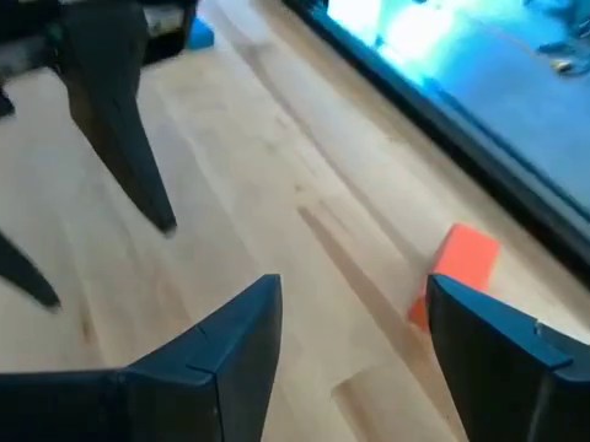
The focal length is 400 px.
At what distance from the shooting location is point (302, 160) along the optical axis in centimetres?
30.6

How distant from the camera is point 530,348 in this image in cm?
6.2

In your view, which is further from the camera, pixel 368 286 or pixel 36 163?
pixel 36 163

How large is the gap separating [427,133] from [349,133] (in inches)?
2.72

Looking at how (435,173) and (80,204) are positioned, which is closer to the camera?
(80,204)

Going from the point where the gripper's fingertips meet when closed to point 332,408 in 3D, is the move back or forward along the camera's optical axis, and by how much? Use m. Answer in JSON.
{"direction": "forward", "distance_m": 0.086}

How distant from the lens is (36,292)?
12.4 centimetres

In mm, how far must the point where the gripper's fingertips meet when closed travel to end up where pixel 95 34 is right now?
118

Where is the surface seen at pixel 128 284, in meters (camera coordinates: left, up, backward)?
(0.092, -0.035, -0.228)

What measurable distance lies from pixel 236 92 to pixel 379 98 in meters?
0.131

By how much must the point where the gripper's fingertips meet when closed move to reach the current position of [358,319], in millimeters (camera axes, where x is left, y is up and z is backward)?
(-19, -37, -118)

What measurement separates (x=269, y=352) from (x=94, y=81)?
0.108 m

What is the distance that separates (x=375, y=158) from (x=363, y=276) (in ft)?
0.368

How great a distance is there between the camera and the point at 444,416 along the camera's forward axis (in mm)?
195

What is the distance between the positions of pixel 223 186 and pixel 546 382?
0.808 feet

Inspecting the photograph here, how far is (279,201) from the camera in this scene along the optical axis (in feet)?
0.909

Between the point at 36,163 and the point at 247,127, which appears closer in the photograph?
the point at 36,163

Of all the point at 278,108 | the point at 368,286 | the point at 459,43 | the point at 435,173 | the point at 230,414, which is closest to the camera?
the point at 230,414

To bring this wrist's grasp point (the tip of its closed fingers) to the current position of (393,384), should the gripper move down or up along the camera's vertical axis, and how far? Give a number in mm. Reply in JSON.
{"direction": "down", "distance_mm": 66}

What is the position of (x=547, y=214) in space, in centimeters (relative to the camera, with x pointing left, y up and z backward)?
(-18.0, 0.5, -27.1)

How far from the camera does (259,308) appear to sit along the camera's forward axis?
0.083 meters

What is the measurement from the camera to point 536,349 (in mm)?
62

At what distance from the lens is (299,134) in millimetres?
326

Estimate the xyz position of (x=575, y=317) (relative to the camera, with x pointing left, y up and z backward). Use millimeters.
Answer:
(-177, -61, -238)

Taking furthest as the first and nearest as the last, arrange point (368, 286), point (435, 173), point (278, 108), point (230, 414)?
point (278, 108), point (435, 173), point (368, 286), point (230, 414)

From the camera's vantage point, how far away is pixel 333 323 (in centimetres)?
22.3

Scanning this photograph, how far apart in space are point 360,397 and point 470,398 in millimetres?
131
